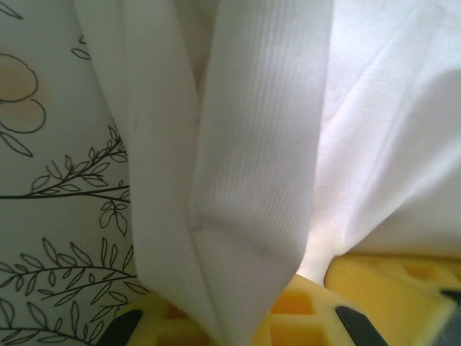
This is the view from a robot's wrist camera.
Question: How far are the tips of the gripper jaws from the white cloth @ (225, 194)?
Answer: I estimate 4.2 cm.

